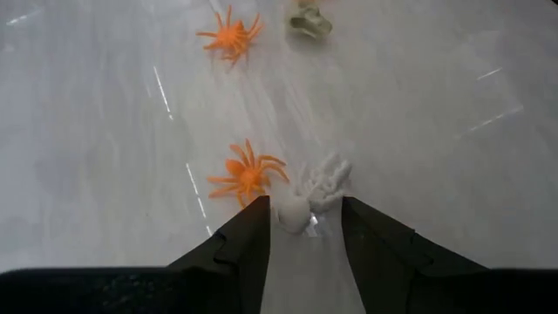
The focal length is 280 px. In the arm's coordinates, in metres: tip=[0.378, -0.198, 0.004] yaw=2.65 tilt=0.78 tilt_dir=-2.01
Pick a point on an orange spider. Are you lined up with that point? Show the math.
Orange spider: at (248, 178)
Going straight down, the gripper lands at: (307, 208)
Error right in the picture ~ -0.024 m
Error up in the picture ~ 0.012 m
Picture right, in the arm's axes = (cos(yaw), sin(yaw)) = (cos(2.65), sin(2.65)) = (-0.882, 0.472)
Picture up, in the arm's axes = (-sin(yaw), cos(yaw)) = (-0.472, -0.882)
Move = error right * picture right + error up * picture up = -0.024 * (-0.882, 0.472) + 0.012 * (-0.472, -0.882) = (0.016, -0.022) m
Goal = tip + move = (0.378, -0.198) + (0.016, -0.022) = (0.394, -0.220) m
Distance to move = sqrt(0.016**2 + (-0.022)**2) = 0.027 m
Lined up (within 0.02 m)? 0.027 >= 0.02, so no
